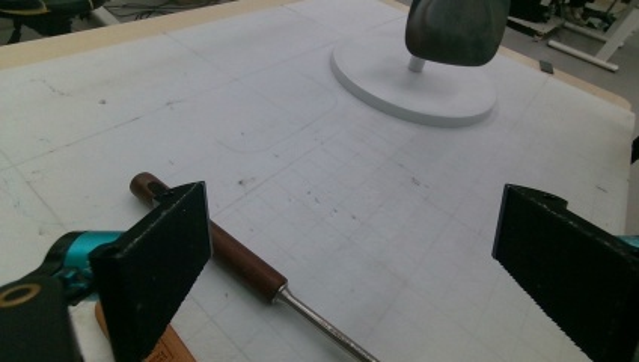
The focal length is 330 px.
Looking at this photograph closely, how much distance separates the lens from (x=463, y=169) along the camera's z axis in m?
0.305

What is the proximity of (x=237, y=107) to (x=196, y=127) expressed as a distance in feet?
0.154

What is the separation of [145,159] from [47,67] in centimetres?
16.7

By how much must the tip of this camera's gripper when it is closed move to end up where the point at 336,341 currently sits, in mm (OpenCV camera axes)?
(-1, 79, 60)

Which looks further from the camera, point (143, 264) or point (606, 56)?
point (606, 56)

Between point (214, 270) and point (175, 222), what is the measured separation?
0.132m

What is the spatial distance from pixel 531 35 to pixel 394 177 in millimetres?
2813

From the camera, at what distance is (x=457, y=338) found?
19.3 centimetres

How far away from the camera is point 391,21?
0.541m

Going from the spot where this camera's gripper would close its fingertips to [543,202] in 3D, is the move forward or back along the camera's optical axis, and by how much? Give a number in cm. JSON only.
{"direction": "back", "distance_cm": 3.7}

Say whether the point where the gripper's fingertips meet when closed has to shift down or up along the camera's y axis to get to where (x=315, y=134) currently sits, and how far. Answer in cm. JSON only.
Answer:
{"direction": "up", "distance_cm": 4.8}

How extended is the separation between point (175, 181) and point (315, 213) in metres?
0.106

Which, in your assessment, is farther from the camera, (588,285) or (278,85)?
(278,85)

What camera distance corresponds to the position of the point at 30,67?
1.003ft

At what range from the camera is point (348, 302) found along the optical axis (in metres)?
0.198

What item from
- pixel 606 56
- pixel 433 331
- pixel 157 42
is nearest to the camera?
pixel 433 331

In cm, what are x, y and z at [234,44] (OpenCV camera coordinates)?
(-10.3, -16.6, 40.1)

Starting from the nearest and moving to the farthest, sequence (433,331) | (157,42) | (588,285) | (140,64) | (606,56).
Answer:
1. (588,285)
2. (433,331)
3. (140,64)
4. (157,42)
5. (606,56)

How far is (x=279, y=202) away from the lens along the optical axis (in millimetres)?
242

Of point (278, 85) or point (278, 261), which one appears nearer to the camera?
point (278, 261)

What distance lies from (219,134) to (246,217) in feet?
0.303

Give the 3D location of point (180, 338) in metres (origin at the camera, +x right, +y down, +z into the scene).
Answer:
(-0.069, 0.080, 0.162)

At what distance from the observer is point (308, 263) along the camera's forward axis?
0.212m

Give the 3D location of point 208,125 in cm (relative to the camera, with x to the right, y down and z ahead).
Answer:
(-9.7, -4.8, 28.9)

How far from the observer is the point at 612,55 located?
2.510 metres

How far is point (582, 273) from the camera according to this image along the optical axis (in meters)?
0.063

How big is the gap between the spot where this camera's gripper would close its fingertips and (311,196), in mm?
141
